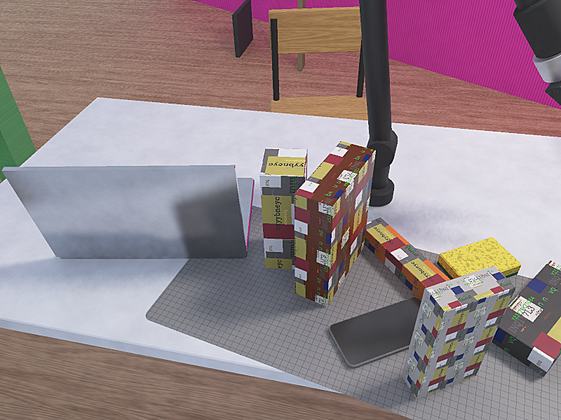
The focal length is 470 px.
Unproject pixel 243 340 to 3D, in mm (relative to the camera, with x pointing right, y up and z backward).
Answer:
(-55, -194, -695)

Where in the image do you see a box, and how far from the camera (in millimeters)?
(402,257), 768 millimeters

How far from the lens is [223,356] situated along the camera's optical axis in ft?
2.22

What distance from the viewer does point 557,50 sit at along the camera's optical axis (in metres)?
0.66

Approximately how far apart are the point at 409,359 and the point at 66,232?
0.57m

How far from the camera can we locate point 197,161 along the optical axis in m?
1.06

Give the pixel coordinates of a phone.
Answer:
[376,332]

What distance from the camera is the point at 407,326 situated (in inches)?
27.47

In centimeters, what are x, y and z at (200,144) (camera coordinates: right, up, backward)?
(-19.2, 15.7, -112.0)

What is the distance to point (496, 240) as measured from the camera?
81.0 cm

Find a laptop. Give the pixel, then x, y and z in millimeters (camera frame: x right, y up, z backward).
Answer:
[138,210], at (-222, -1, -733)

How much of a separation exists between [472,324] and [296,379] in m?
0.25

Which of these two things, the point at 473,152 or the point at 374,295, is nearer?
the point at 374,295

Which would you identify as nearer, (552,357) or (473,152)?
(552,357)

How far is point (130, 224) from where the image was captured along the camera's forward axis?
0.76 m

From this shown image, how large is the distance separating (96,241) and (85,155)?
382 millimetres

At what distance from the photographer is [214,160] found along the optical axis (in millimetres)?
1065

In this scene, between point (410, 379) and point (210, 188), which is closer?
point (410, 379)

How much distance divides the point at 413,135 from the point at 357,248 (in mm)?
450

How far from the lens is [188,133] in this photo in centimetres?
116.1
